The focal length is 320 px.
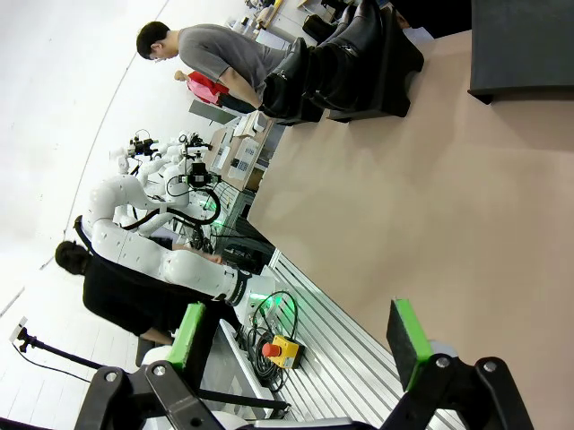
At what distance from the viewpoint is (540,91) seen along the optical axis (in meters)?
0.312

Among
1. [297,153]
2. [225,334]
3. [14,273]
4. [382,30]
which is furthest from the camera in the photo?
[14,273]

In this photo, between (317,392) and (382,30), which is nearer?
(382,30)

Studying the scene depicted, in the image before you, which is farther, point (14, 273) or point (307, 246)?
point (14, 273)

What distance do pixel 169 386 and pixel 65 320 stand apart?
309.8 centimetres

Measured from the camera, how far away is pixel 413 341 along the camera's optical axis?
10.1 centimetres

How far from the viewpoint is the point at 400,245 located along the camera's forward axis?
0.499 meters

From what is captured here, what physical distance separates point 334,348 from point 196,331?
0.700 metres

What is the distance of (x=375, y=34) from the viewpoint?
564 mm

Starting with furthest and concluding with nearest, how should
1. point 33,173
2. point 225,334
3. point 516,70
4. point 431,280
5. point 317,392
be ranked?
point 33,173
point 225,334
point 317,392
point 431,280
point 516,70

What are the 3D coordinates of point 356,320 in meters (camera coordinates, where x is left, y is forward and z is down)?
(-0.116, 0.520, 0.166)

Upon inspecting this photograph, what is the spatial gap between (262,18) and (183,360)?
10.516 ft

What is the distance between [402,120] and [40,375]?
8.639 ft

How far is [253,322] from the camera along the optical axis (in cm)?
105.2

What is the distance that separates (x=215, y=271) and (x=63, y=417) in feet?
5.851

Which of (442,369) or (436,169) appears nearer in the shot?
(442,369)

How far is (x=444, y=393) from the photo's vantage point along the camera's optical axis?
7.8 centimetres

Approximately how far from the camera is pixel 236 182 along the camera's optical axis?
8.617 feet

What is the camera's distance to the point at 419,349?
0.315ft

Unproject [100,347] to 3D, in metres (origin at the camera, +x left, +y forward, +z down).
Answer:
(1.616, 2.326, 1.084)

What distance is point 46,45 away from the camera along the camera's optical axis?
2.360 metres

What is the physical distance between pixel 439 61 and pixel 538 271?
0.461 meters

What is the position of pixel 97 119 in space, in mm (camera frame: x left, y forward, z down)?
(1973, 2853, -1056)
